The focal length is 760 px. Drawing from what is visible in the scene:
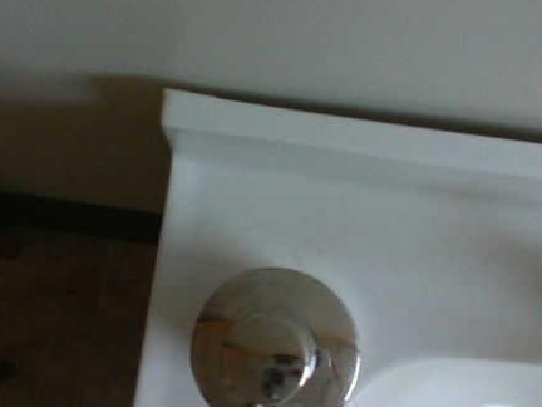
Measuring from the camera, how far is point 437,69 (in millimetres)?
320

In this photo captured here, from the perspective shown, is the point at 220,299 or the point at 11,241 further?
the point at 11,241

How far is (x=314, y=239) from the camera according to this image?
44.3cm

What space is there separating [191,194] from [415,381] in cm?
17.5

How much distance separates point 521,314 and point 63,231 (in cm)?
95.8

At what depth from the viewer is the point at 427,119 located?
39.1 centimetres

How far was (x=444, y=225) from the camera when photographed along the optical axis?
441 millimetres

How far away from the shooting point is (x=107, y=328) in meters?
1.251

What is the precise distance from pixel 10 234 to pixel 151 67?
959 mm

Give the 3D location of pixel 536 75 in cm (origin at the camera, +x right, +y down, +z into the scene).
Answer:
(10.9, -5.2, 31.3)

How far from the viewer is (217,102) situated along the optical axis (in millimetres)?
380

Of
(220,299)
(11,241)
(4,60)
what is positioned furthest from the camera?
(11,241)

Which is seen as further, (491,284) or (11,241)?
(11,241)

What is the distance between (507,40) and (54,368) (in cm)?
110.8

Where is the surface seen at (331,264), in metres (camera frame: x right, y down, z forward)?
(0.035, 0.035, 0.441)

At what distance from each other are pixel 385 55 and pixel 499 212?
0.167m

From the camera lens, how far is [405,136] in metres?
0.375

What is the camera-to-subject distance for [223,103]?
0.380 meters

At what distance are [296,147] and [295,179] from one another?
61 millimetres

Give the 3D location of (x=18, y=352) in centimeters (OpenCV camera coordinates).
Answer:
(-41.1, 24.2, 124.9)

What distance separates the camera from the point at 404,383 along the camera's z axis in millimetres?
457

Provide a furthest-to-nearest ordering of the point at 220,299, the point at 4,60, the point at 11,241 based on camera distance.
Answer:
the point at 11,241
the point at 4,60
the point at 220,299

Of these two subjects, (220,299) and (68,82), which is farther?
(68,82)
